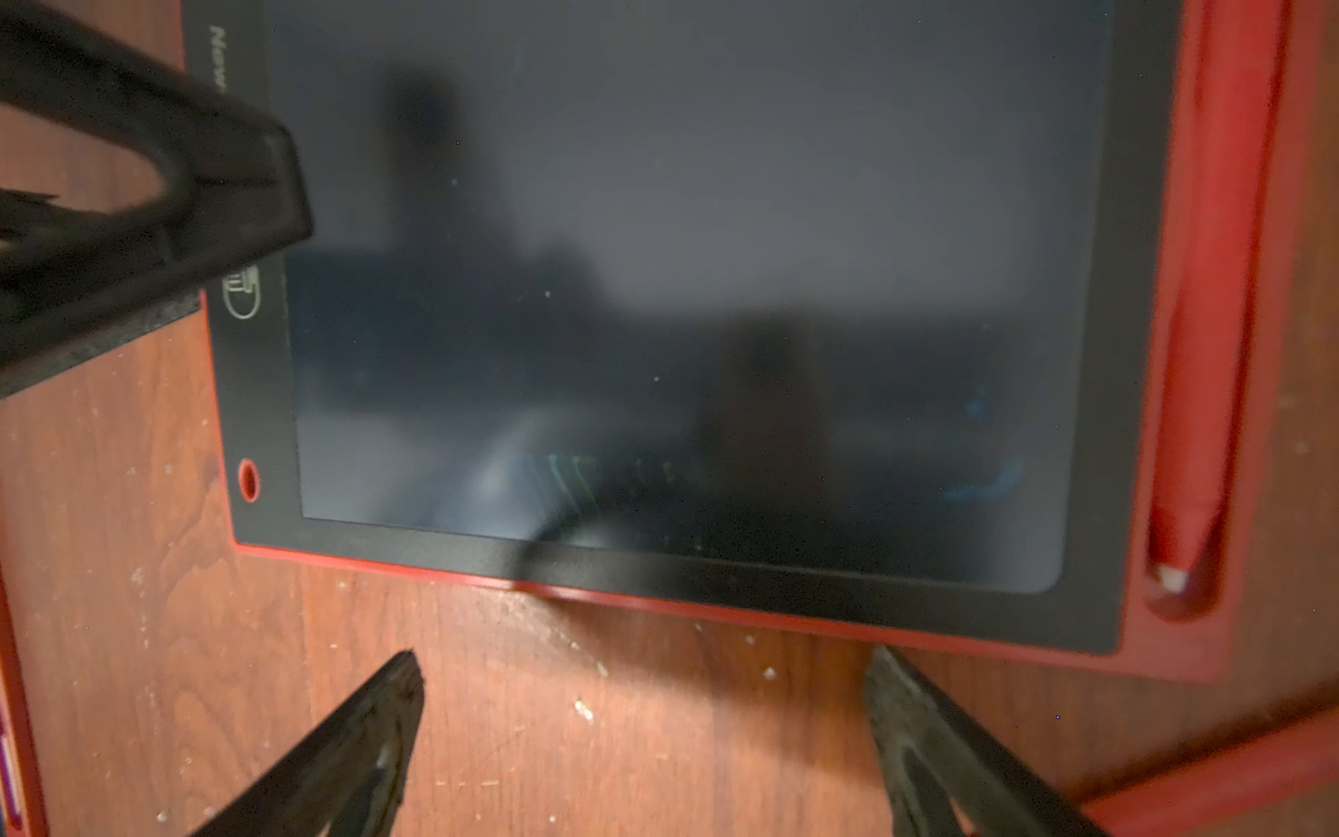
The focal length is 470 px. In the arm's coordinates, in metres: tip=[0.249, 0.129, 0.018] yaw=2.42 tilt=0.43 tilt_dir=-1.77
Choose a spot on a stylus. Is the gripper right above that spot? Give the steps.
Stylus: at (1197, 396)
Spot straight below the gripper: (662, 656)
Error right in the image ≈ 0.089 m
Error up in the image ≈ 0.055 m
Image right, in the arm's axes = (cos(yaw), sin(yaw)) = (cos(2.42), sin(2.42)) = (-0.751, 0.661)
Image up, in the arm's axes = (-sin(yaw), cos(yaw)) = (-0.661, -0.751)
Move = error right × image right + error up × image up = 0.089 × (-0.751, 0.661) + 0.055 × (-0.661, -0.751) = (-0.103, 0.018) m
New position = tip + move = (0.249, 0.129) + (-0.103, 0.018) = (0.146, 0.147) m
Distance to move = √((-0.103)² + 0.018²) = 0.105 m
Lined up (within 0.02 m)? 0.105 ≥ 0.02, so no
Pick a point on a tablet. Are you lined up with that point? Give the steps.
Tablet: at (699, 323)
Spot straight below the gripper: (662, 656)
Error right in the image ≈ 0.008 m
Error up in the image ≈ 0.067 m
Image right, in the arm's axes = (cos(yaw), sin(yaw)) = (cos(2.42), sin(2.42)) = (-0.751, 0.661)
Image up, in the arm's axes = (-sin(yaw), cos(yaw)) = (-0.661, -0.751)
Move = error right × image right + error up × image up = 0.008 × (-0.751, 0.661) + 0.067 × (-0.661, -0.751) = (-0.050, -0.045) m
New position = tip + move = (0.249, 0.129) + (-0.050, -0.045) = (0.199, 0.084) m
Distance to move = √((-0.050)² + (-0.045)²) = 0.067 m
Lined up (within 0.02 m)? 0.067 ≥ 0.02, so no
